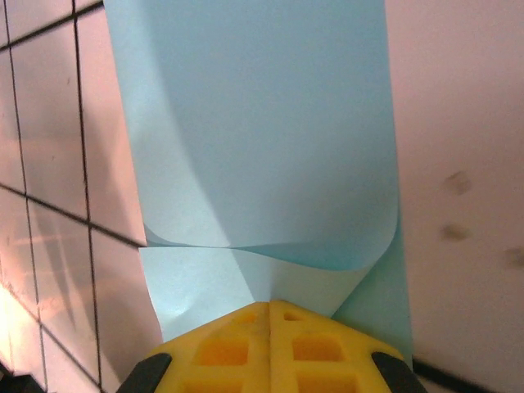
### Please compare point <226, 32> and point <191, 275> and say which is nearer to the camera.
Point <226, 32>.

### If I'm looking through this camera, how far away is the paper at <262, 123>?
0.088 m.

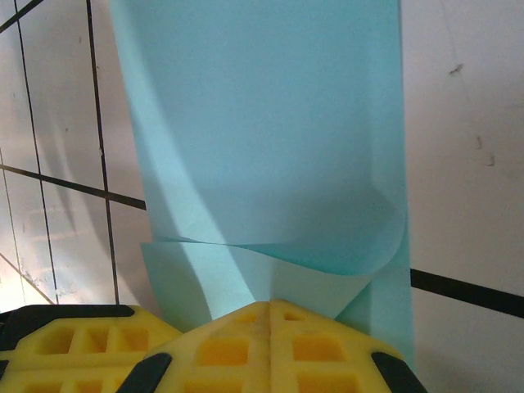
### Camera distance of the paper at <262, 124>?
0.087 m.

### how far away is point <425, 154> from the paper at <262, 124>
0.042 m.

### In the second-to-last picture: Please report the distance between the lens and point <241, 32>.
0.089 m.

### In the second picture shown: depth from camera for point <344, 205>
0.076 m.

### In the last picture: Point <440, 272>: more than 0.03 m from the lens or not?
Yes.

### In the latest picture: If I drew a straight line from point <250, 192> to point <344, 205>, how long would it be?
0.030 m.

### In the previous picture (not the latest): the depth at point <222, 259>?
0.106 m.

